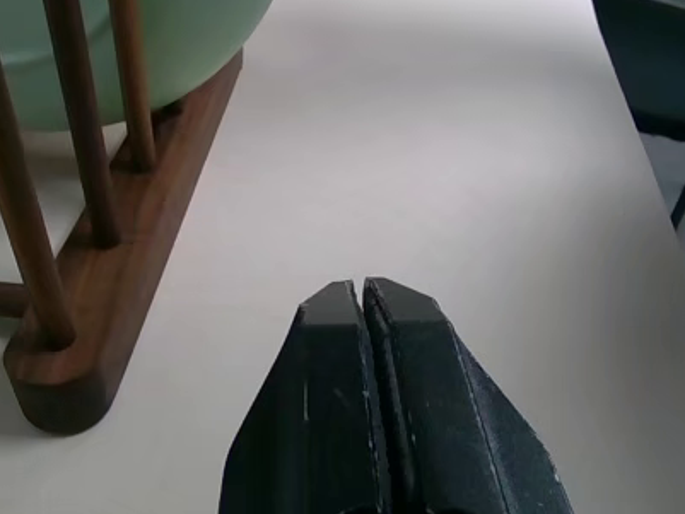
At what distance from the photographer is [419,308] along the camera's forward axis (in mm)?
84

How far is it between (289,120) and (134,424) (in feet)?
0.502

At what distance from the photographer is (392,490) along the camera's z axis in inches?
2.51

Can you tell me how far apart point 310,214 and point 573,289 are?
0.291ft

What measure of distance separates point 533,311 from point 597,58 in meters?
0.199

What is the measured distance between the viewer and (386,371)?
0.074 meters

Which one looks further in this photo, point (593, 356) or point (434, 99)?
point (434, 99)

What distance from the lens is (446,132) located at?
0.926ft

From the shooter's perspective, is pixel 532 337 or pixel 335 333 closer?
pixel 335 333

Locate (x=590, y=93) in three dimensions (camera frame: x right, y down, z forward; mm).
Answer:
(116, -77, 322)

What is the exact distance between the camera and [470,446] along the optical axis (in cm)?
6.5

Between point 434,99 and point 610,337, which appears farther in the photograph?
point 434,99

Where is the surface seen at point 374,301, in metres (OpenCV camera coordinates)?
(0.004, 0.006, 0.087)

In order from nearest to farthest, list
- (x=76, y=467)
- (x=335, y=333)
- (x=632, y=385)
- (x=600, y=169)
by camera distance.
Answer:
(x=335, y=333)
(x=76, y=467)
(x=632, y=385)
(x=600, y=169)

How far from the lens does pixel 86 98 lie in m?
0.156

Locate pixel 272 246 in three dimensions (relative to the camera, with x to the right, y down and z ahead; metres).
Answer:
(-0.023, -0.004, 0.219)

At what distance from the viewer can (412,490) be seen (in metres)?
0.062

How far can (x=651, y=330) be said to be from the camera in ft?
0.680

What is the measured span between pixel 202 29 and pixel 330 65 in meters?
0.128

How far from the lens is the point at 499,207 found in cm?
24.7

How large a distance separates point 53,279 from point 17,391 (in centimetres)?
3.1

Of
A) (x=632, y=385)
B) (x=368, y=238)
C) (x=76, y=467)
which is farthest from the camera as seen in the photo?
(x=368, y=238)

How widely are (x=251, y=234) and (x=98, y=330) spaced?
0.237ft
